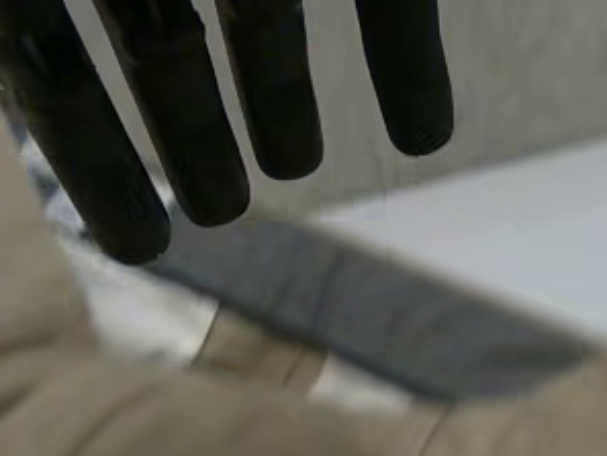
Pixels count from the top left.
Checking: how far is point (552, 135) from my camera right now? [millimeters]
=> It's 666 millimeters away.
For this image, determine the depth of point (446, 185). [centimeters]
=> 63.4 centimeters, roughly.
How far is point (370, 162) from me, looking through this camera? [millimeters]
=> The camera is 640 millimeters from point (370, 162).
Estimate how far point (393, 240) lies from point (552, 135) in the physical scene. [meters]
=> That's roughly 0.226 meters.
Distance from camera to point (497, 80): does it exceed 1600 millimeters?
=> no
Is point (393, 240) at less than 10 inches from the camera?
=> no
